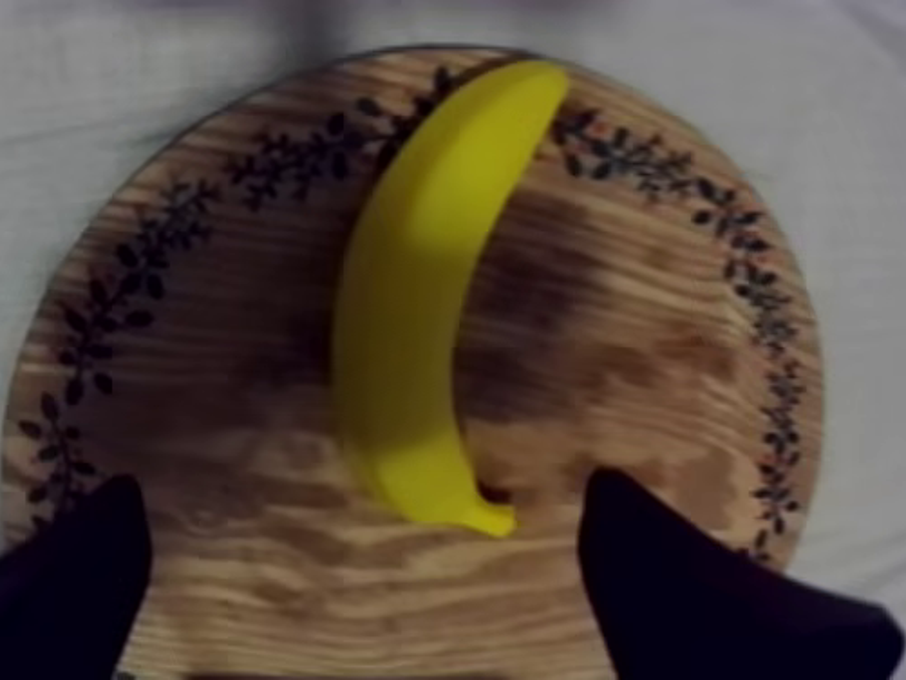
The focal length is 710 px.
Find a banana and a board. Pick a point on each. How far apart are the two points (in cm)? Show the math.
Banana: at (425, 290), depth ~ 17.5 cm
Board: at (172, 344), depth ~ 19.7 cm
Offset in the image plane ~ 7.3 cm
Depth offset = 19.7 - 17.5 = 2.2 cm
Straight-line distance = sqrt(offset in the image plane**2 + depth offset**2) = sqrt(7.3**2 + 2.2**2) = 7.6 cm
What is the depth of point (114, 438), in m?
0.199
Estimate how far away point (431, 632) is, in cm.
24.0
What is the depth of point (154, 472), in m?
0.206
